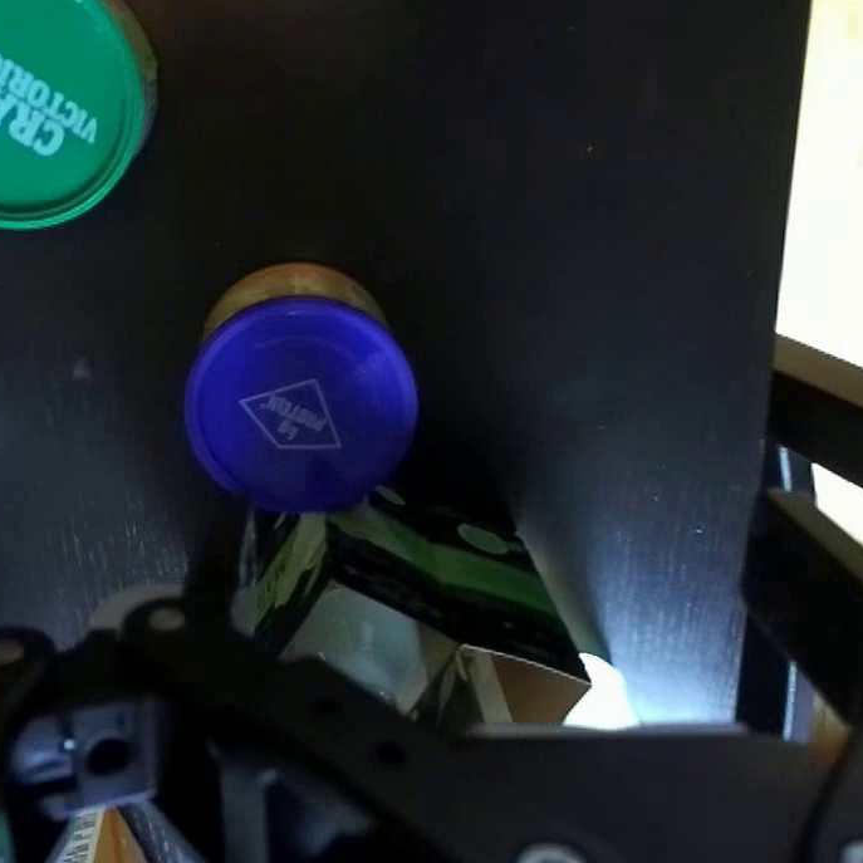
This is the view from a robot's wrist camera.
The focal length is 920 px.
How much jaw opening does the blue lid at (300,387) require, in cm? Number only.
8.6
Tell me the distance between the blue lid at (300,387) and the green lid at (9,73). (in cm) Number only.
14.3
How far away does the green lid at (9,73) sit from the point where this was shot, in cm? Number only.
29.5
